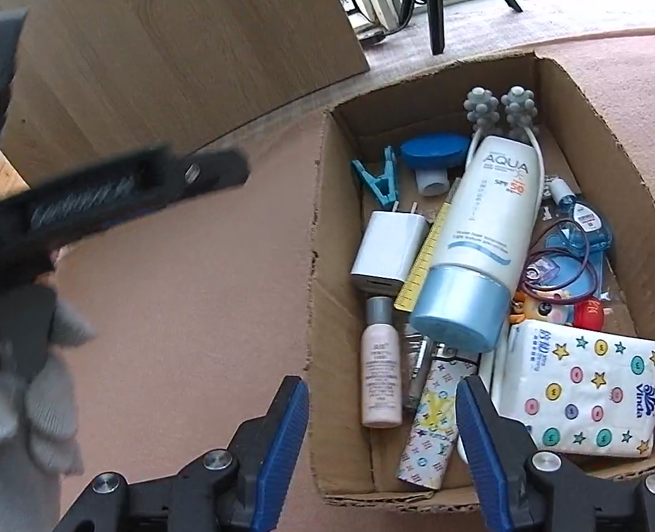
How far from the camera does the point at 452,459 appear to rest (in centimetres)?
16.7

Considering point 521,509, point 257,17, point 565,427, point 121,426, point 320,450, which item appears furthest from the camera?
point 257,17

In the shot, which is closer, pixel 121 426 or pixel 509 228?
pixel 509 228

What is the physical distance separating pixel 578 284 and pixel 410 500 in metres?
0.139

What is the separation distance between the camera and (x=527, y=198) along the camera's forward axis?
0.624ft

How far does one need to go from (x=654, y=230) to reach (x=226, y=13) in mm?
437

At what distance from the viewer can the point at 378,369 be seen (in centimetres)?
19.5

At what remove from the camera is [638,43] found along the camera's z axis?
261 millimetres

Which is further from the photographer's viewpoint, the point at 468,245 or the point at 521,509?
the point at 468,245

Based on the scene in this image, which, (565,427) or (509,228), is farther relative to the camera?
(509,228)

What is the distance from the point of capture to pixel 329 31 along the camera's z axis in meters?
0.376

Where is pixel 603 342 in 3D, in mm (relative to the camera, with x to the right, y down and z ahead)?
(113, 31, 129)

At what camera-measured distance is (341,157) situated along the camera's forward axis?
270 mm

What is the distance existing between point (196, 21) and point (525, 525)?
48.6 centimetres

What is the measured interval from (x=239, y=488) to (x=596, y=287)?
184 mm

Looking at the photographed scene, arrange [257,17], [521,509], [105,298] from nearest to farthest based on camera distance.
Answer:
[521,509] → [257,17] → [105,298]

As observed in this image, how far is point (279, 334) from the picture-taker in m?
0.268

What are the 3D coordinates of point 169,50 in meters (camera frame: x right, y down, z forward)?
(-0.194, -0.252, 0.384)

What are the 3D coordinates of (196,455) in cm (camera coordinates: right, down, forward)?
(-9.9, 13.4, 24.7)

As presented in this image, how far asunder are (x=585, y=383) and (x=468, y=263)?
76mm

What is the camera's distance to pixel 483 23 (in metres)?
0.380

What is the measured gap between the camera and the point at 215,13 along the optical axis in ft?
1.169

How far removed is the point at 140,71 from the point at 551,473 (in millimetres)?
522
